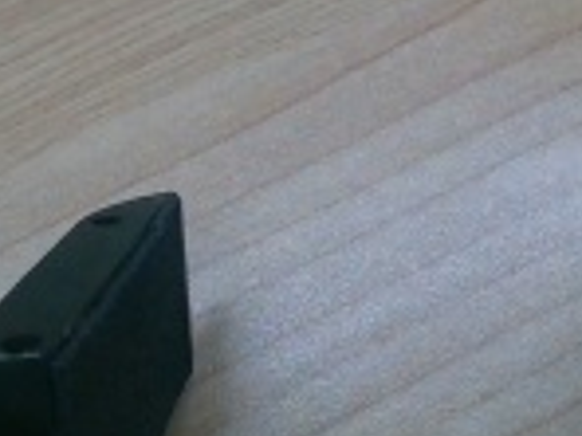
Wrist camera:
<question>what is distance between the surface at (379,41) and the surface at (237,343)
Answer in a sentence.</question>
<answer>The Euclidean distance from the surface at (379,41) to the surface at (237,343) measures 52mm.</answer>
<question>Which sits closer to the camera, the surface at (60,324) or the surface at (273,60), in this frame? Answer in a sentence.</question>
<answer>The surface at (60,324) and the surface at (273,60) differ in depth, and the closer of them is the surface at (60,324).</answer>
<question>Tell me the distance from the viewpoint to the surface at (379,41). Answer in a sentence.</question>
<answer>The depth of the surface at (379,41) is 131mm.</answer>
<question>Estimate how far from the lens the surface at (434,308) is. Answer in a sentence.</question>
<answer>From the lens, the surface at (434,308) is about 109mm away.</answer>
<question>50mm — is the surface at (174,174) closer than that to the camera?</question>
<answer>no</answer>
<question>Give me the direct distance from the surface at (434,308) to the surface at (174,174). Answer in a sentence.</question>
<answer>distance from the surface at (434,308) to the surface at (174,174) is roughly 41mm</answer>
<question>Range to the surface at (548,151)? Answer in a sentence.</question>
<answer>The distance from the camera to the surface at (548,151) comes out to 119mm.</answer>
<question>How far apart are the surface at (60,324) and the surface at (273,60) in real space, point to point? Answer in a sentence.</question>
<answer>The surface at (60,324) and the surface at (273,60) sit about 72mm from each other.</answer>
